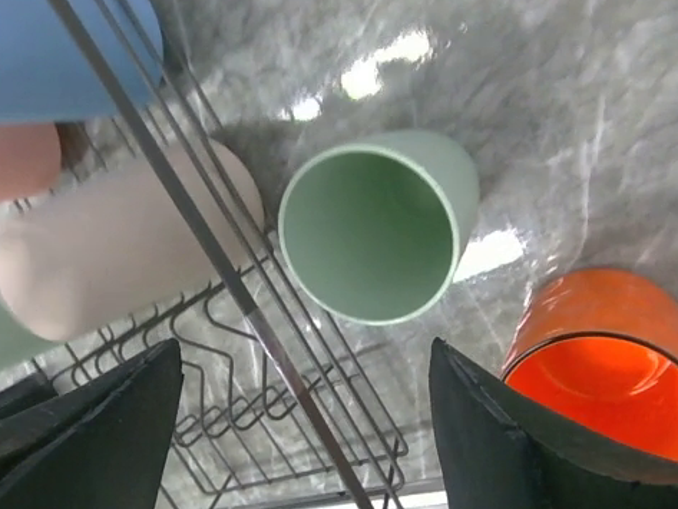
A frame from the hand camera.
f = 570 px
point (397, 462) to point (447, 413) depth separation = 11 in
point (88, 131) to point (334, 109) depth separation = 3 in
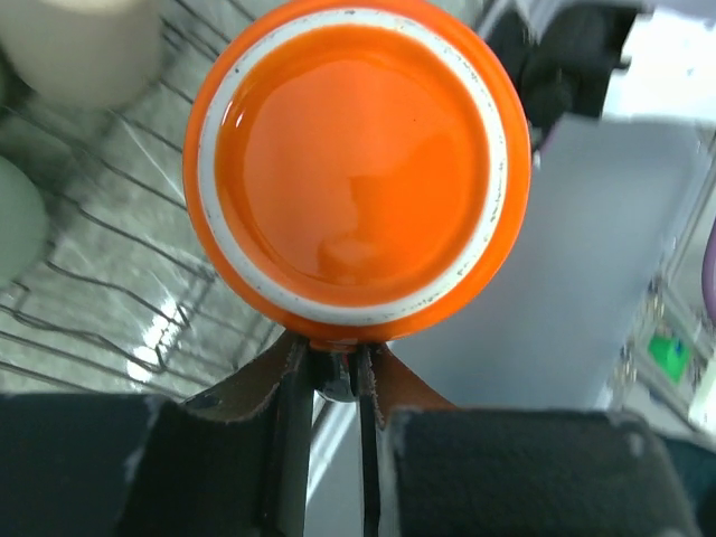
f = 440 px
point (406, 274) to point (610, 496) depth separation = 3 in
